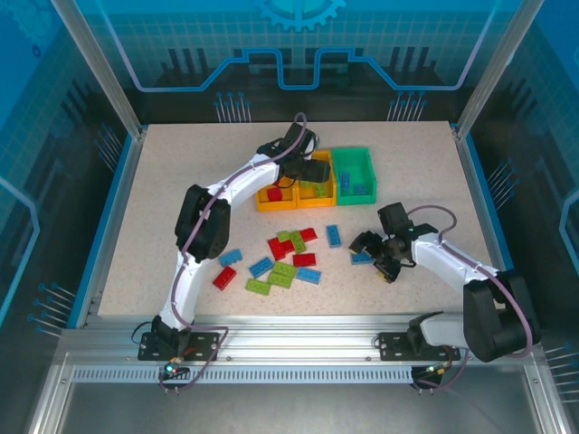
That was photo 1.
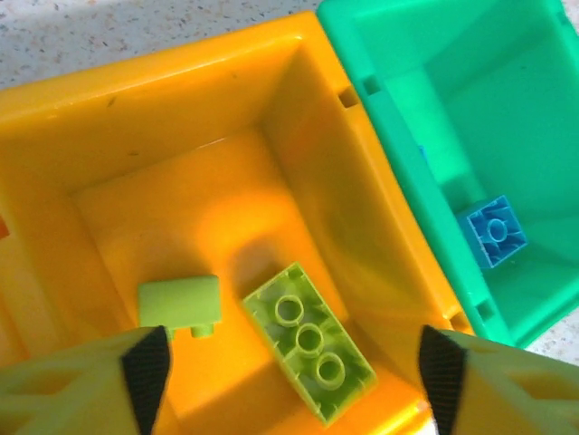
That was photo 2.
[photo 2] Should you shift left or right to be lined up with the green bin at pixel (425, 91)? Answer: right
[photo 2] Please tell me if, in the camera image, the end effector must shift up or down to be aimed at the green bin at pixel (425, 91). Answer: up
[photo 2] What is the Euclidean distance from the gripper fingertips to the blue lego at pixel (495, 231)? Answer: approx. 16.3 cm
